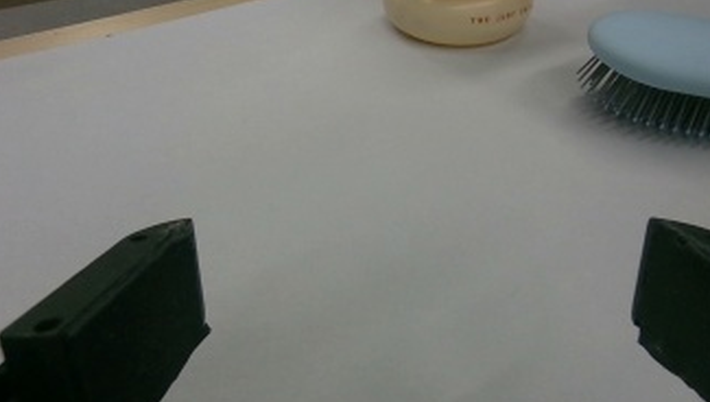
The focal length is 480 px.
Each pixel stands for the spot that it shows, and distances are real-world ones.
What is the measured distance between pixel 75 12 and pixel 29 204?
6.901ft

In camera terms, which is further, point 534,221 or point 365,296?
point 534,221

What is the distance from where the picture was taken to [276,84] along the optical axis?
0.946 feet

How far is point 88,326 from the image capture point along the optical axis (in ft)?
0.214

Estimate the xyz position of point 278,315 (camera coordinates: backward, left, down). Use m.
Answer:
(-0.169, 0.027, 0.041)

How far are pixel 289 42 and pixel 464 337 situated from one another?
0.244 metres

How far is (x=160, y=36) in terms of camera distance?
1.130ft

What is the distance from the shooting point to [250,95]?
28.1 centimetres

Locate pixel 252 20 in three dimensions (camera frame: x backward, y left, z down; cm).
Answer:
(-35.9, 7.6, -13.5)

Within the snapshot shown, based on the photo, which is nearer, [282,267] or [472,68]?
[282,267]

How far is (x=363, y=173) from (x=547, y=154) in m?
0.092

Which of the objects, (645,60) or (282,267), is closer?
(282,267)

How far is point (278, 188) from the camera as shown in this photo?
219 millimetres

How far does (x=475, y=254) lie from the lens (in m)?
0.186

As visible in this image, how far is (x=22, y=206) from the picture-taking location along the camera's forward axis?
0.709ft

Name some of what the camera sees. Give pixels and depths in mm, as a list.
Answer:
- bristles (682, 114): 233 mm

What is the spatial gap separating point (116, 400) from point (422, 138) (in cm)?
19.6

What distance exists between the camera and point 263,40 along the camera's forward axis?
334 mm
